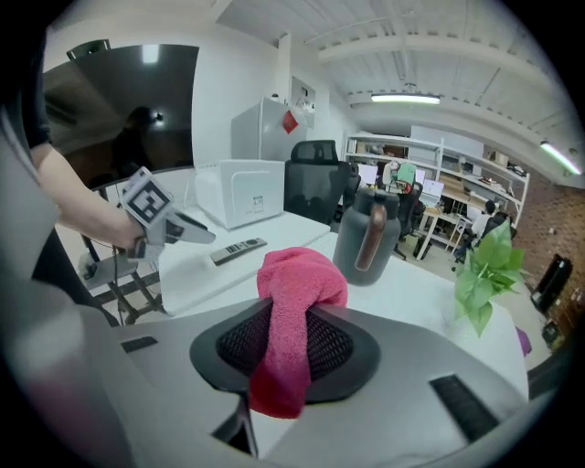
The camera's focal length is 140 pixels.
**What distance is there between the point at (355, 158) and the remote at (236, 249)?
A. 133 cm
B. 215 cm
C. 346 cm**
C.

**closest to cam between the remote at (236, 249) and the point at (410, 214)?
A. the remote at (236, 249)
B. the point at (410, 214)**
A.

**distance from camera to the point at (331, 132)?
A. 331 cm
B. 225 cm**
B.

